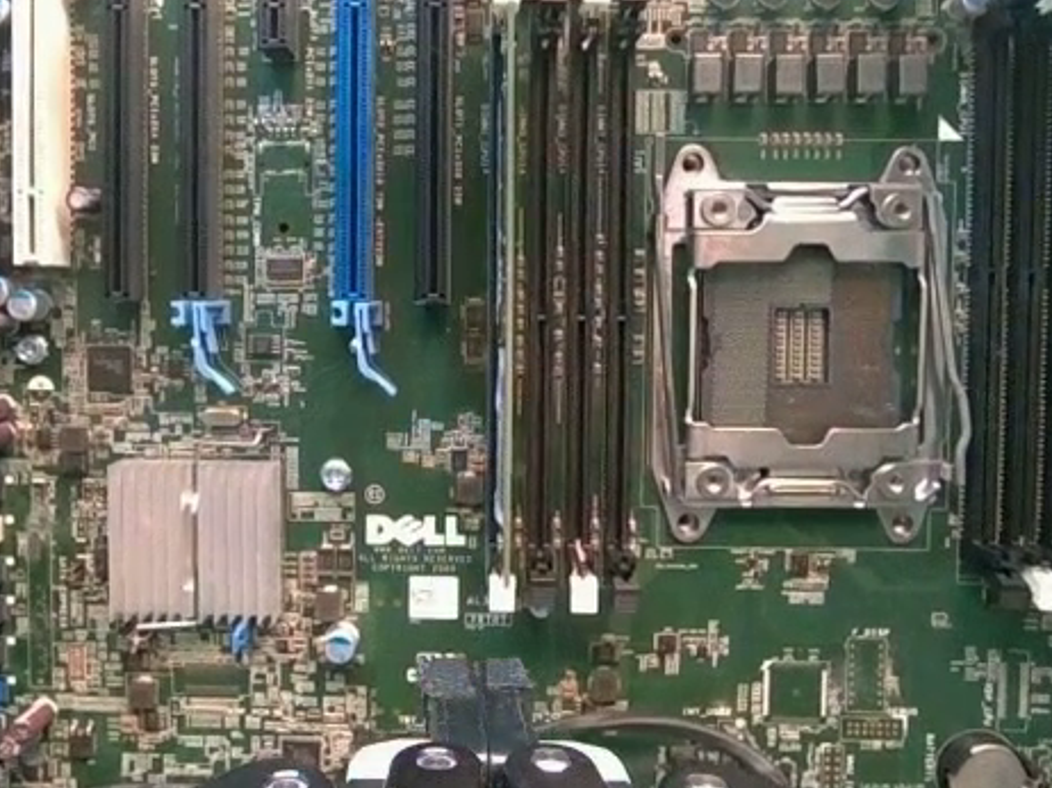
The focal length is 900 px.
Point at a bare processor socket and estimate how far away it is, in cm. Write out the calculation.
Pixel: (807, 342)
Opposite edges: (806, 505), (809, 182)
Apparent span = √((809 - 806)² + (505 - 182)²) = 323 px
Real span ≈ 8.4 cm
Distance from the camera = focal length × real span / apparent span = 900 × 8.4 / 323 = 23.4 cm
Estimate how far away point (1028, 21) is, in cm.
22.5
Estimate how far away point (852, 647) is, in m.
0.239
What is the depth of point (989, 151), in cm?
23.0
